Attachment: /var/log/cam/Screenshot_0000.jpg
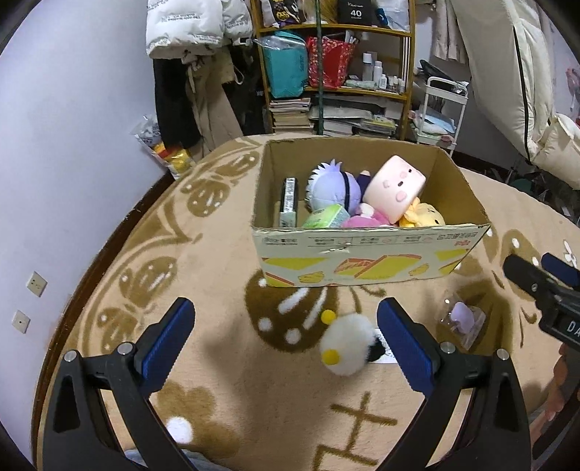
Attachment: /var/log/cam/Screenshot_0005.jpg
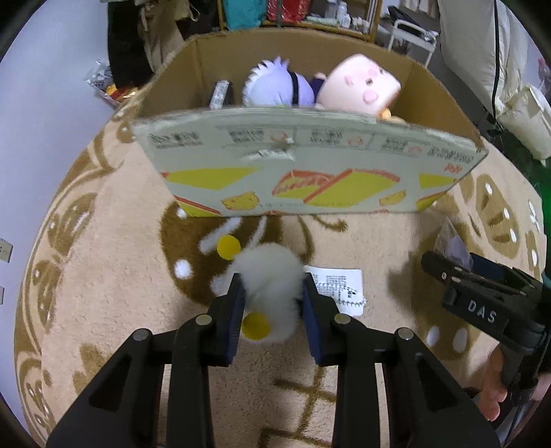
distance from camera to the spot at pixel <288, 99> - 16.8 centimeters.
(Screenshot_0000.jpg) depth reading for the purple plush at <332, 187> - 27.3 centimeters.
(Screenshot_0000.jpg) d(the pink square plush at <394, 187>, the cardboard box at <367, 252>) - 8.8 centimeters.
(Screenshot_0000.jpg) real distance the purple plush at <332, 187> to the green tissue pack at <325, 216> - 4.5 centimeters.
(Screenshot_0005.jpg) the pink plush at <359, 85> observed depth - 13.2 centimeters.
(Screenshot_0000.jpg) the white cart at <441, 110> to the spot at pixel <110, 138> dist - 164.1 centimeters.
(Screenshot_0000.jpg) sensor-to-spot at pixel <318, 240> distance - 17.9 centimeters.
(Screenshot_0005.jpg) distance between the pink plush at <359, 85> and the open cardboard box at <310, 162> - 9.1 centimeters.
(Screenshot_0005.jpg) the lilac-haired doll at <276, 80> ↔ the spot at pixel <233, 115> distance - 12.6 centimeters.
